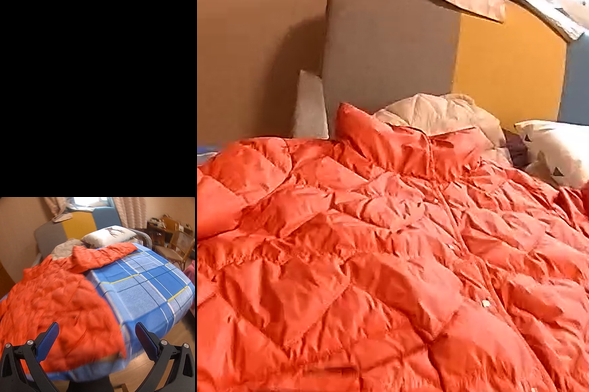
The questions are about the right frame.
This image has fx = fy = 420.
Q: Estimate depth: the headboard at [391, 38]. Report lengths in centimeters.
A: 113.6
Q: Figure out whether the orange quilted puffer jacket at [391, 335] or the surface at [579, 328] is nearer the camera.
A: orange quilted puffer jacket at [391, 335]
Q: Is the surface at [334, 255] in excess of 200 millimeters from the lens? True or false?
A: true
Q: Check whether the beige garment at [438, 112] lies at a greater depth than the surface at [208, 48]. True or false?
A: false
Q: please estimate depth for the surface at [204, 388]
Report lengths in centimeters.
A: 19.2
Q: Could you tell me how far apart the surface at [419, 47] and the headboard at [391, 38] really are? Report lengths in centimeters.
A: 8.2
